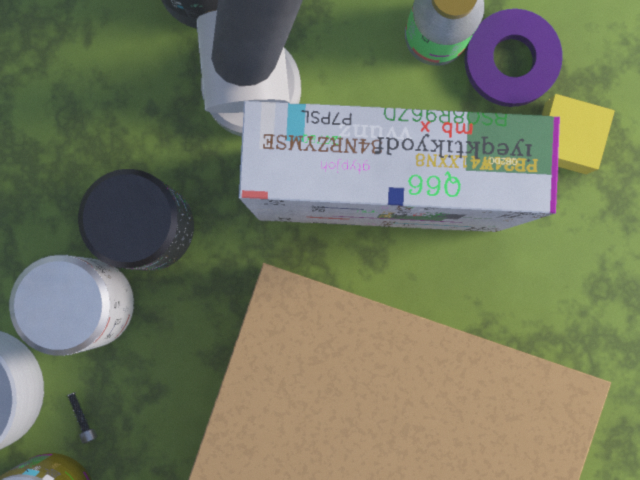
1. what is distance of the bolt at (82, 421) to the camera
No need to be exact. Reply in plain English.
The depth is 981 millimeters.
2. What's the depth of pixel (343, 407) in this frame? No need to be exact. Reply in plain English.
Roughly 902 millimeters.
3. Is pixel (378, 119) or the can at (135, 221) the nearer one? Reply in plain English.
Should be pixel (378, 119).
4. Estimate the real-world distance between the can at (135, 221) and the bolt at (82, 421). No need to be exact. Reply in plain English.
Around 189 millimeters, point to point.
